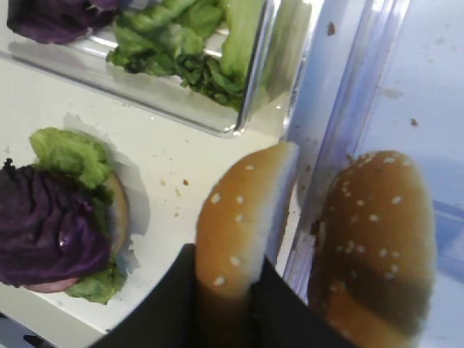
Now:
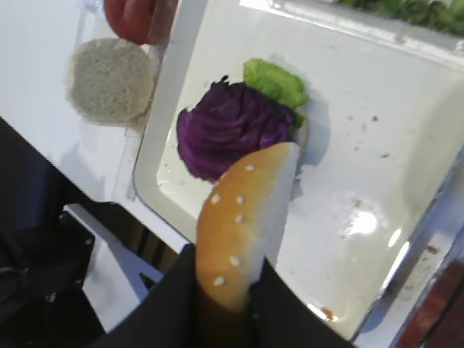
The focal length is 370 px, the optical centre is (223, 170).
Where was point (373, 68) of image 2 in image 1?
[170, 129]
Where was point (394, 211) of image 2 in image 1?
hidden
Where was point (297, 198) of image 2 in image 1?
[136, 269]
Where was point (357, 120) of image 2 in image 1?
[169, 185]
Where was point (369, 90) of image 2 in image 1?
[173, 153]
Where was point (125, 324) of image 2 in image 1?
on the gripper
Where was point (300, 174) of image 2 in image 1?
[131, 244]
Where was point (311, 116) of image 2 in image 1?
[125, 182]
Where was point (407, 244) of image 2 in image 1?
hidden
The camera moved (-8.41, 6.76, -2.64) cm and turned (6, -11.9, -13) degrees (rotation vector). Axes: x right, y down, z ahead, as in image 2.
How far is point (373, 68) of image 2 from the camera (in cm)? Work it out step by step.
Same point in image 1: (170, 129)
Lens distortion: small
Corrected for the turn = (170, 129) rotated by (-6, 11.9, 13) degrees = (253, 166)
Parallax in x = 253 - 373 = -120 px
Pixels from centre = 253 - 223 = 30 px
Depth = (focal length * move right - pixels from centre * move ahead) / parallax = (370 * (-8.41) - 30 * (-2.64)) / (-120) = (-3111.7 - (-79.2)) / (-120) = -3032.5 / (-120) = 25.3 cm
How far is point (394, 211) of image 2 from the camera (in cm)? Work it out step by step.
Same point in image 1: hidden, so can't triangulate
Estimated depth: about 25.3 cm
